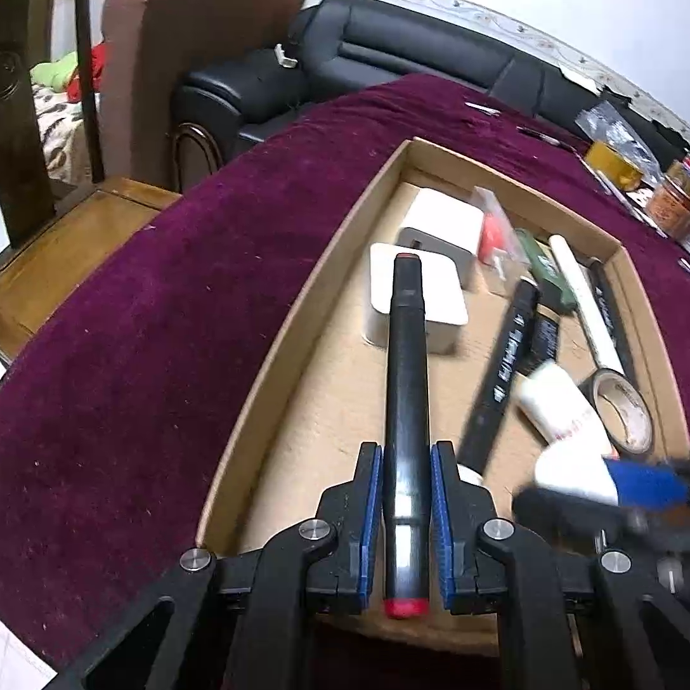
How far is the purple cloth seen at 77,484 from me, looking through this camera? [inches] 4.0 inches
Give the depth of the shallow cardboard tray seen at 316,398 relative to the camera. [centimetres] 16.1 centimetres
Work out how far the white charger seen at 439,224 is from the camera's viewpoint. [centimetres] 21.9 centimetres
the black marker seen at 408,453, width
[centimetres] 1.4 centimetres
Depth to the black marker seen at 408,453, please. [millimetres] 113 millimetres
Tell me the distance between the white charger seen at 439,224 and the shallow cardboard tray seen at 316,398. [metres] 0.126 metres
